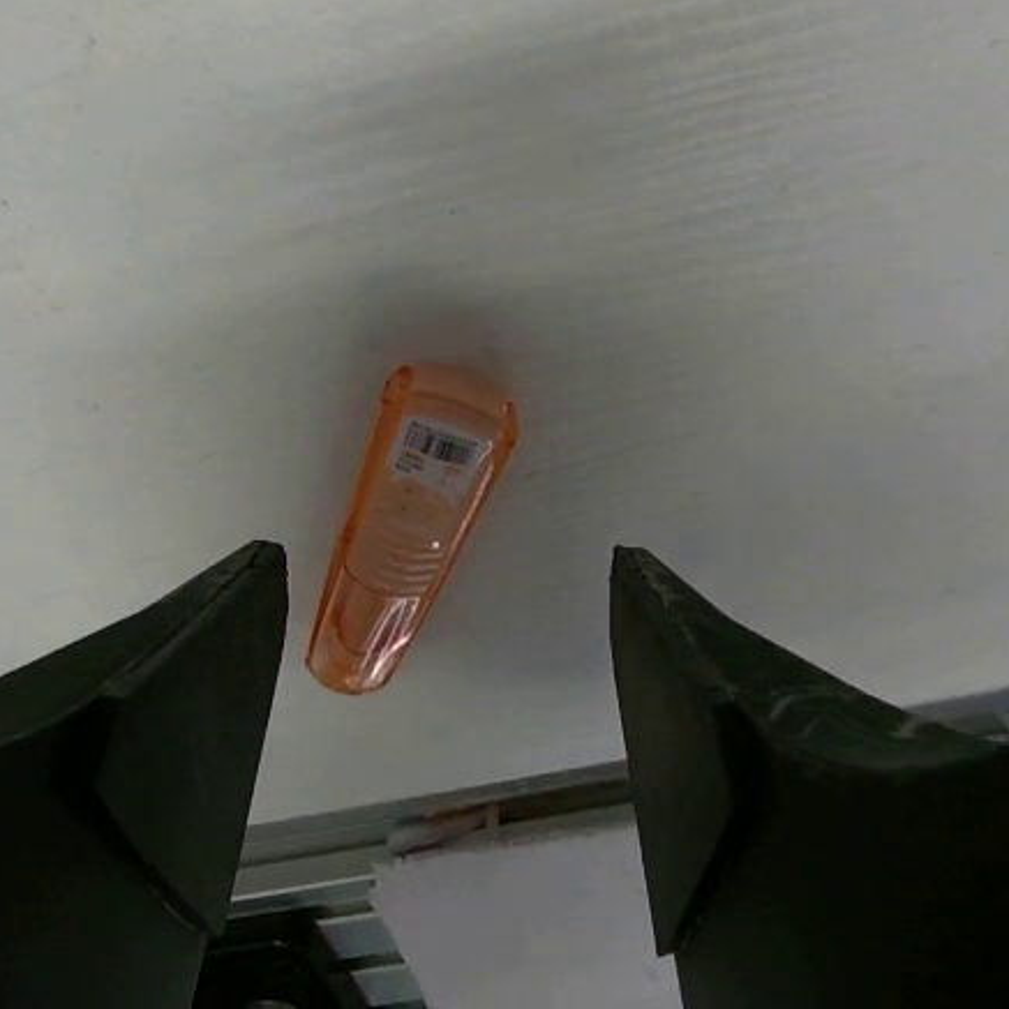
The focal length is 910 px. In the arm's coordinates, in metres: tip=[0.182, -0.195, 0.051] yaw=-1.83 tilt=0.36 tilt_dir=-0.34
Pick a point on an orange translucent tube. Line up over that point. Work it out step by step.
Orange translucent tube: pixel (412, 529)
Spot straight below the gripper: (445, 471)
Gap right in the picture: about -0.007 m
Gap up in the picture: about -0.014 m
Picture right, in the arm's axes = (cos(yaw), sin(yaw)) = (cos(-1.83), sin(-1.83)) = (-0.256, -0.967)
Picture up, in the arm's axes = (-sin(yaw), cos(yaw)) = (0.967, -0.256)
Move = gap right * picture right + gap up * picture up = -0.007 * (-0.256, -0.967) + (-0.014) * (0.967, -0.256) = (-0.012, 0.010) m
Target = tip + move = (0.182, -0.195) + (-0.012, 0.010) = (0.170, -0.185) m
Distance to move = sqrt((-0.012)^2 + 0.010^2) = 0.016 m
Lined up before moving (within 0.02 m)? 0.016 < 0.02, so yes
